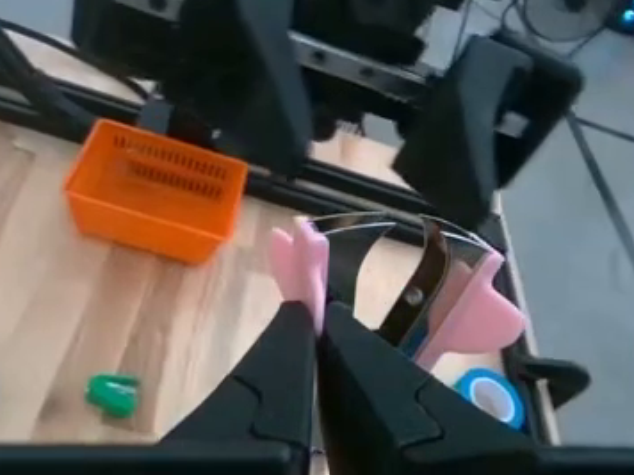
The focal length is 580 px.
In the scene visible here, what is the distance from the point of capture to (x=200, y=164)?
0.578 m

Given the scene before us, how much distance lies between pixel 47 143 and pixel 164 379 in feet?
0.963

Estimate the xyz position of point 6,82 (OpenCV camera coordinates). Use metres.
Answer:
(-0.336, -0.168, 0.590)

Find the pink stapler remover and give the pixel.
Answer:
(403, 290)

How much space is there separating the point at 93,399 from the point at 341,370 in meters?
0.384

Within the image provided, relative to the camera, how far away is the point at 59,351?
43.5cm

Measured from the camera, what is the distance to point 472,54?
19.9cm

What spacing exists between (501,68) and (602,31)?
4.854 meters

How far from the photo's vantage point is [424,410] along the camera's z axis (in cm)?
6.7

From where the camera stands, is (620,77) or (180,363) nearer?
(180,363)

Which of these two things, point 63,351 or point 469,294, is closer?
point 469,294

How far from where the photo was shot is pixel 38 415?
39.8 centimetres

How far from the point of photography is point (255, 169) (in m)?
0.645

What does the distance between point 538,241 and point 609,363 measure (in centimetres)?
53.4

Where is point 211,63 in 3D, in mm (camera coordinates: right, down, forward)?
(-34, -56, 183)

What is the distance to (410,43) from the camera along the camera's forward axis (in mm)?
215

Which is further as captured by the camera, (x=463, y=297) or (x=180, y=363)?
(x=180, y=363)

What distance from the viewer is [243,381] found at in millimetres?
72
